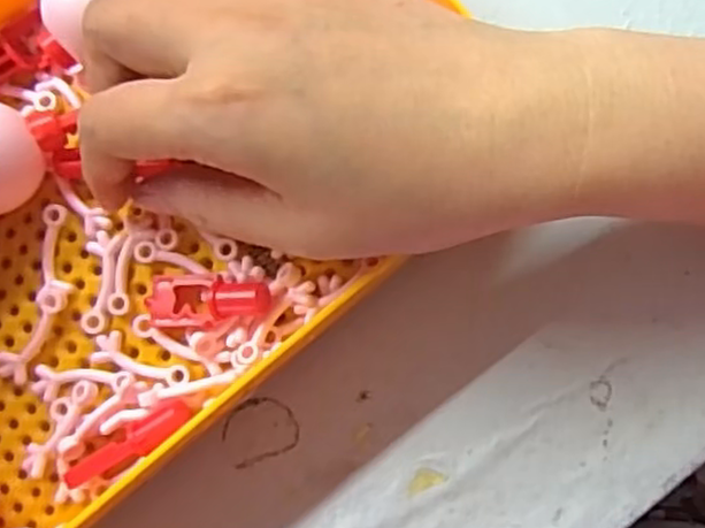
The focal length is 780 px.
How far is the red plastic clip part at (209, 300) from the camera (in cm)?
24.0
